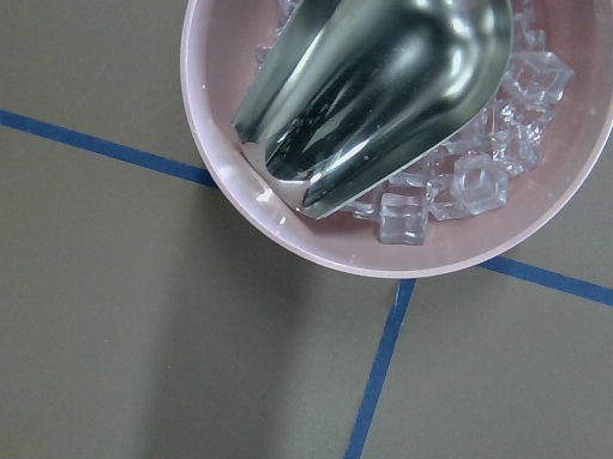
Estimate the distance from the camera to the spot at pixel (342,344). Round it.
36 cm.

Estimate the distance from the camera to the spot at pixel (246,32). Round it.
31 cm.

Estimate the distance from the camera to the spot at pixel (530,297). Round it.
35 cm.

Estimate the distance from the camera to the spot at pixel (570,409). Round it.
35 cm.

Estimate the distance from the camera to the spot at pixel (10,430). Round it.
39 cm.

